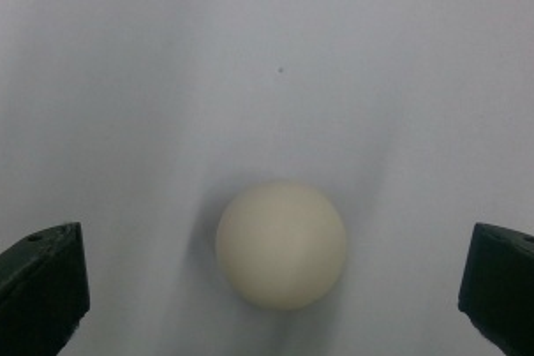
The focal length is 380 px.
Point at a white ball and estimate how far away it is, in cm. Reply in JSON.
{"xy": [282, 231], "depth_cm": 10.1}
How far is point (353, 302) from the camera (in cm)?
13.7
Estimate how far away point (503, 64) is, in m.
0.130
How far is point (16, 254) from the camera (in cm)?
6.9
